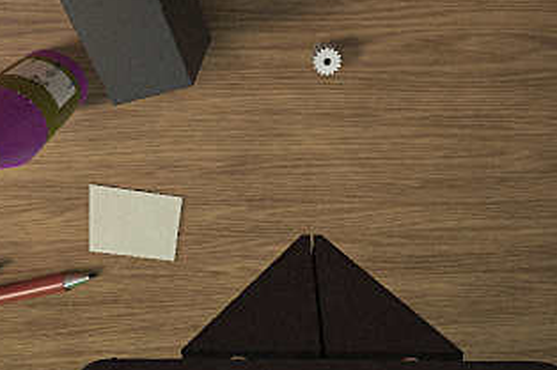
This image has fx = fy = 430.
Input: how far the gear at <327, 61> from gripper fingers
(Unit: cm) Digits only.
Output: 20.1
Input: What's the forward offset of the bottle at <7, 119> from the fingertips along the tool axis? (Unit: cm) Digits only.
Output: 9.6
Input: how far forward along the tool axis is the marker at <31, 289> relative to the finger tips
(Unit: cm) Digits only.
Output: 22.6
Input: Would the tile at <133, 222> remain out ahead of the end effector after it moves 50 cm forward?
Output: no
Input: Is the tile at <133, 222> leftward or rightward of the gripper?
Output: left
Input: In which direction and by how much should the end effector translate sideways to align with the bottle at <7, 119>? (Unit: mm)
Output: 174 left
